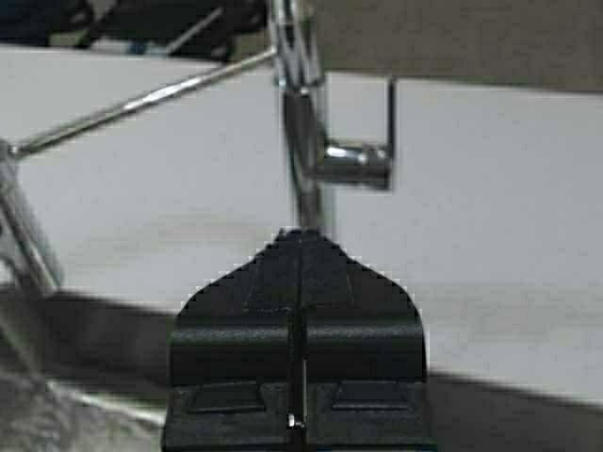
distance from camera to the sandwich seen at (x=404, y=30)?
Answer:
sandwich not visible
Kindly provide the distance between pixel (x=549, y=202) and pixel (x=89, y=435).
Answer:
approx. 0.578 m
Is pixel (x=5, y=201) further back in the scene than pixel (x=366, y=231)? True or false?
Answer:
false
